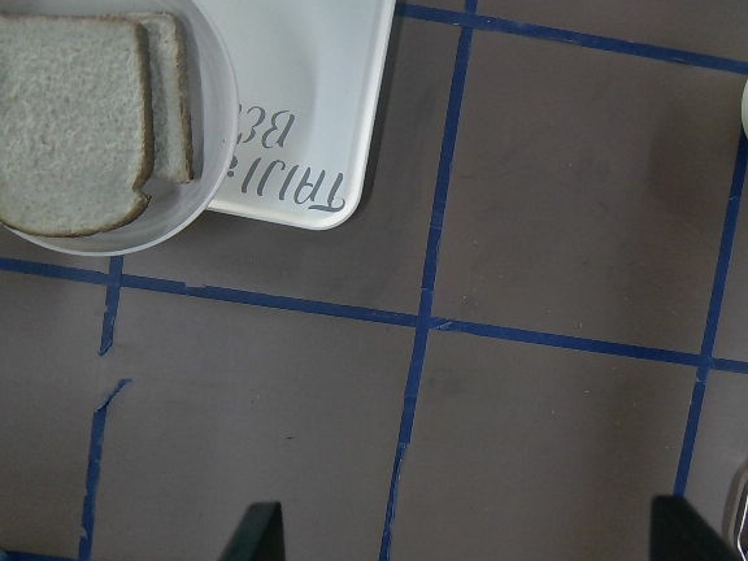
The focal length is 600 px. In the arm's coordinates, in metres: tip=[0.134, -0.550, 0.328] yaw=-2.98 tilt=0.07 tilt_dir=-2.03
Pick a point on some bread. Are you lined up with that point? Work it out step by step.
Bread: at (75, 112)
Spot straight below the gripper: (417, 352)
Error right in the image ~ -0.209 m
Error up in the image ~ 0.165 m
Image right, in the arm's axes = (cos(yaw), sin(yaw)) = (cos(-2.98), sin(-2.98)) = (-0.987, -0.161)
Image up, in the arm's axes = (-sin(yaw), cos(yaw)) = (0.161, -0.987)
Move = error right * image right + error up * image up = -0.209 * (-0.987, -0.161) + 0.165 * (0.161, -0.987) = (0.233, -0.129) m
Target = tip + move = (0.134, -0.550) + (0.233, -0.129) = (0.367, -0.679) m
Length of the move = sqrt(0.233**2 + (-0.129)**2) = 0.266 m
Lined up (within 0.02 m)? 0.266 >= 0.02, so no
